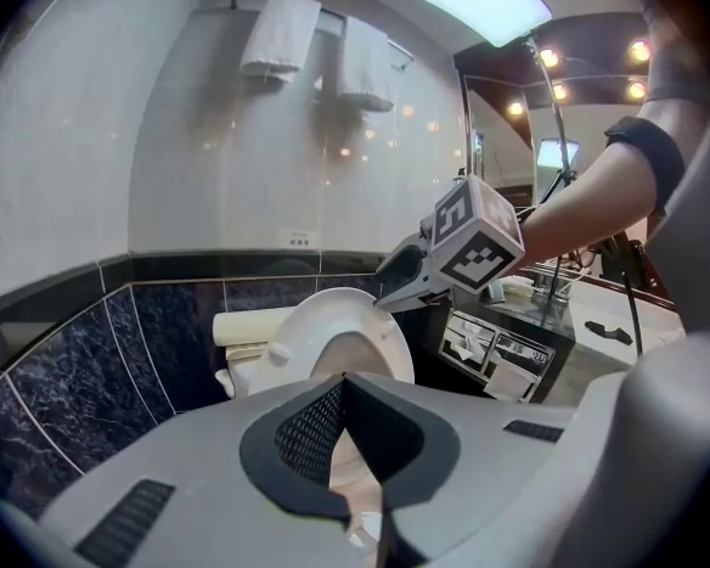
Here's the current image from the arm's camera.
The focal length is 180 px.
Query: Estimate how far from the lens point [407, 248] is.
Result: roughly 26.1 centimeters
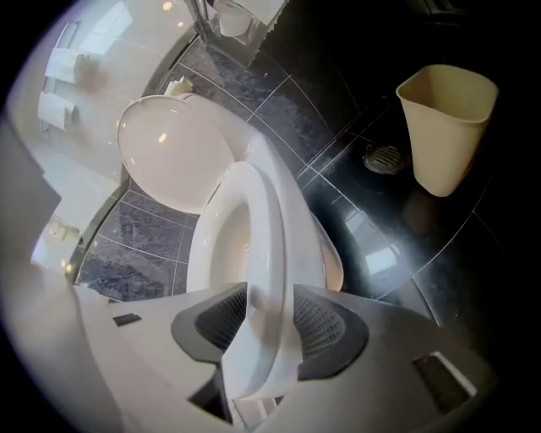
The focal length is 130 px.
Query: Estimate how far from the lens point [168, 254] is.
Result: roughly 51.1 centimeters
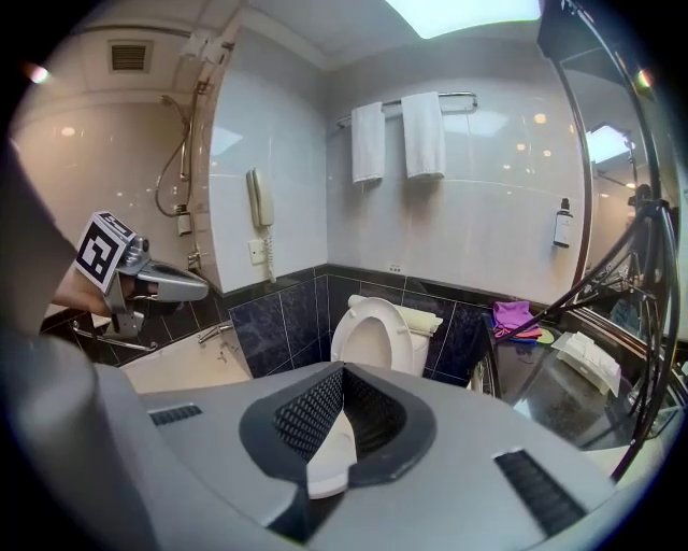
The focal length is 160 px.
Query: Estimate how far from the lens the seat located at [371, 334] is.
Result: roughly 61.8 centimeters
